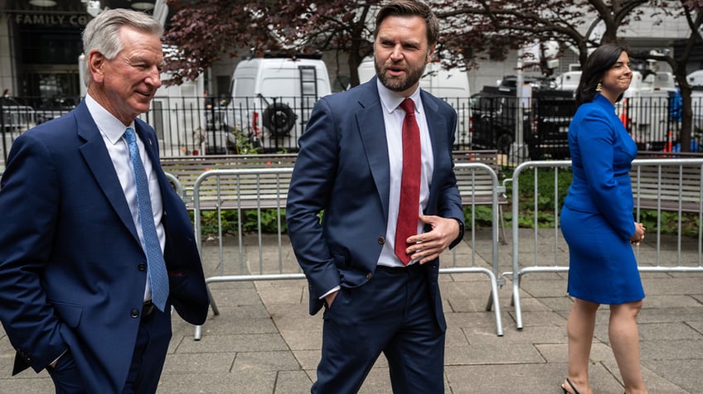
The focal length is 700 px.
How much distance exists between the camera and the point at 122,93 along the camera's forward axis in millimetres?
2268

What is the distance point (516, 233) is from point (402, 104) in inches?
114

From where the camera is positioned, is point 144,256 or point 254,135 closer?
point 144,256

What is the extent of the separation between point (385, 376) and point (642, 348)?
1.80m

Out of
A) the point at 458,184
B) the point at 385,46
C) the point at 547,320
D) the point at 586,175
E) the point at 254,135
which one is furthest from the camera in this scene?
the point at 254,135

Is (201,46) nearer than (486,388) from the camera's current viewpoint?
No

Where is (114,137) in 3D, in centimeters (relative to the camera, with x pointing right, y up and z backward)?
(-78, 20, -233)

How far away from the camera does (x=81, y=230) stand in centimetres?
222

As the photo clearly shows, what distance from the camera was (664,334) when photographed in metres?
5.00

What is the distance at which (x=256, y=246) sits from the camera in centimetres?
817

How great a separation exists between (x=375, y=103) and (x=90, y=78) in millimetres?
1030

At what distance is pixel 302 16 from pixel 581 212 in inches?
219

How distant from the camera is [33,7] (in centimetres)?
2617

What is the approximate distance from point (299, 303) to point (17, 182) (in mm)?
3960

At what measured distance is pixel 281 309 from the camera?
5.77 meters

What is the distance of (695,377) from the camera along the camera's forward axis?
423cm

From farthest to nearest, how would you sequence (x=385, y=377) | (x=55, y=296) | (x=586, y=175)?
1. (x=385, y=377)
2. (x=586, y=175)
3. (x=55, y=296)

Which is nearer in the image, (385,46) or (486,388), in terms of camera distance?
(385,46)

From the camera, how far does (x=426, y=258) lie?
2699 mm

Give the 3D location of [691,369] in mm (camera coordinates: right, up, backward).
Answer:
(2107, -1070, -4348)

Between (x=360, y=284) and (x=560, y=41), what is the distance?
369 inches

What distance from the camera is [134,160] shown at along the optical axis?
238 centimetres

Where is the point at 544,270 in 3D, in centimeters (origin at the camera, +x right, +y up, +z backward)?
(150, -57, -546)
